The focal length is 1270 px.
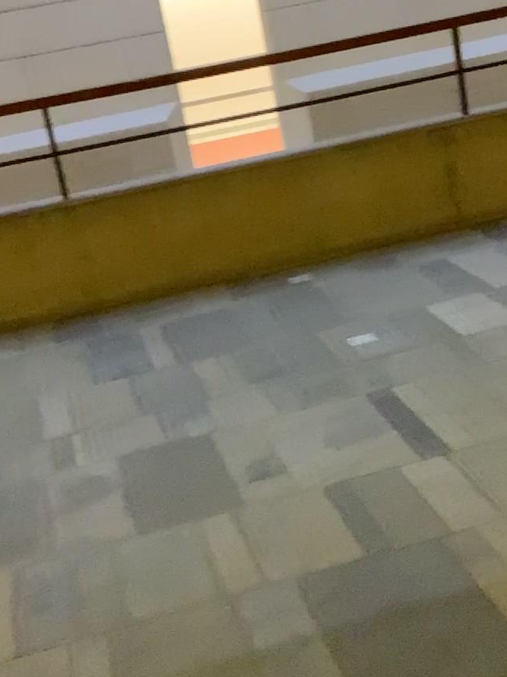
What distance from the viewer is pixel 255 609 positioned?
110 inches

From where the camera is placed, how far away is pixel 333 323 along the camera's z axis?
474cm

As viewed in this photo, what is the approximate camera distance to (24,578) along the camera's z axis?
316cm

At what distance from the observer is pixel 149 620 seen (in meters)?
2.84

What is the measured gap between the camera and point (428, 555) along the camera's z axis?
2877 millimetres

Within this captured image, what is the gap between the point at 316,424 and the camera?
12.3 feet

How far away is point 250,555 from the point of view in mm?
3059
